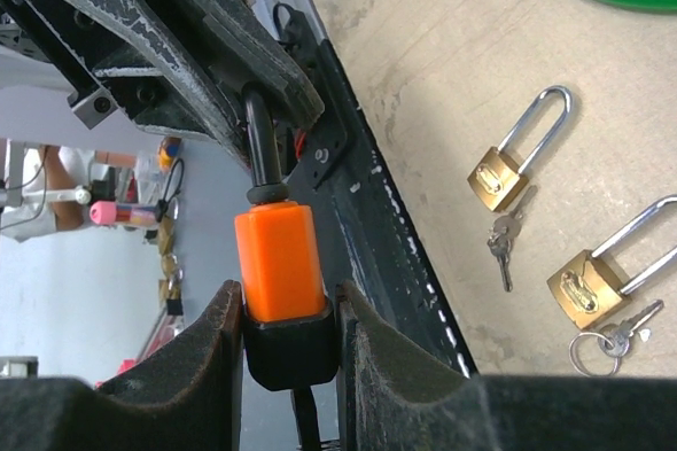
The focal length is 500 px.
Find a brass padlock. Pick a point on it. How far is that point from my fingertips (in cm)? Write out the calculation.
Where the fingertips would meet: pixel (291, 288), depth ≈ 15.0 cm
Brass padlock: pixel (590, 292), depth ≈ 23.1 cm
Forward = object depth − fingertip depth = 23.1 − 15.0 = 8.1 cm
Right of the fingertips ≈ 13.9 cm
Down from the fingertips ≈ 1.0 cm
Distance = √(forward² + right² + down²) = √(8.1² + 13.9² + 1.0²) = 16.1 cm
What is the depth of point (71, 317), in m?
2.685
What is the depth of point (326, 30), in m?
0.489
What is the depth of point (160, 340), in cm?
87.2
